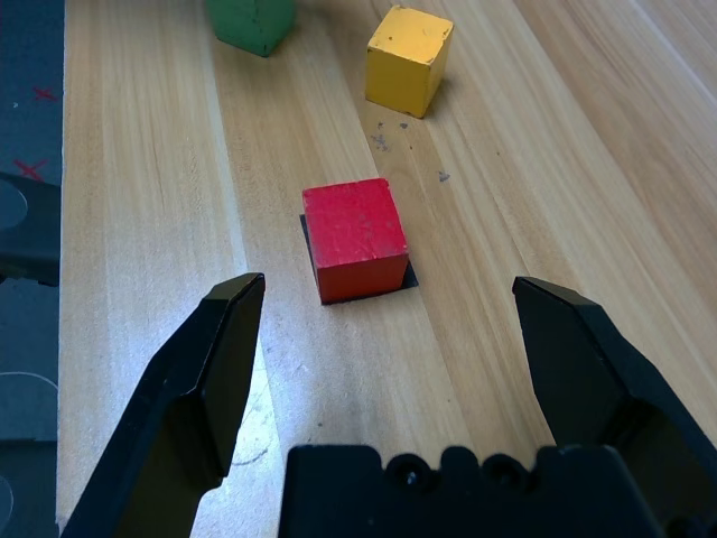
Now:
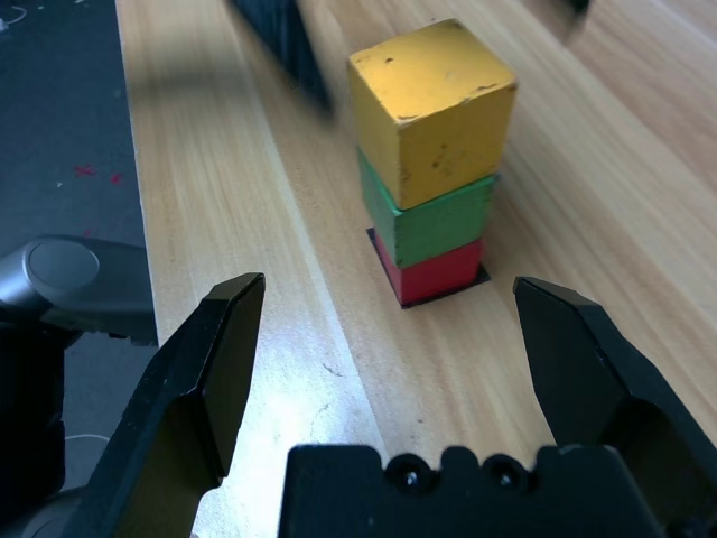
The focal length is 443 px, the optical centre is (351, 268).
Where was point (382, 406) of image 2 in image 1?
[284, 404]
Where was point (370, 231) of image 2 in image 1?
[303, 217]
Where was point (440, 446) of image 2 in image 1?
hidden
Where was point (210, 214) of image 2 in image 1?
[136, 175]
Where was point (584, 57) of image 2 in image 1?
[558, 60]
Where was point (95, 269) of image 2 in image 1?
[24, 211]
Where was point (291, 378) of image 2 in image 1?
hidden
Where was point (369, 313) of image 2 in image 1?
[287, 305]
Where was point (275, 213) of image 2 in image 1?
[206, 184]
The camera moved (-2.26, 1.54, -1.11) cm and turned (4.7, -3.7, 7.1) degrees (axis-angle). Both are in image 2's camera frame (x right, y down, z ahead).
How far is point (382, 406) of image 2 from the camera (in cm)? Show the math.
In image 1: (284, 404)
Lens distortion: small
With the camera's turn undone = (284, 404) rotated by (-4.7, 3.7, -7.1) degrees = (331, 449)
Shift in x = 331 - 382 = -51 px
Pixels from centre = 331 - 351 = -20 px
Depth = (focal length × move right - pixels from centre × move ahead) / shift = (443 × (-2.26) - (-20) × (-1.11)) / (-51) = (-1001.18 - 22.2) / (-51) = -1023.38 / (-51) = 20.1 cm
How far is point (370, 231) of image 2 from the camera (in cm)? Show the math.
In image 1: (303, 217)
Lens distortion: small
With the camera's turn undone = (303, 217) rotated by (-4.7, 3.7, -7.1) degrees = (328, 258)
Shift in x = 328 - 370 = -42 px
Pixels from centre = 328 - 351 = -23 px
Depth = (focal length × move right - pixels from centre × move ahead) / shift = (443 × (-2.26) - (-23) × (-1.11)) / (-42) = (-1001.18 - 25.53) / (-42) = -1026.71 / (-42) = 24.4 cm
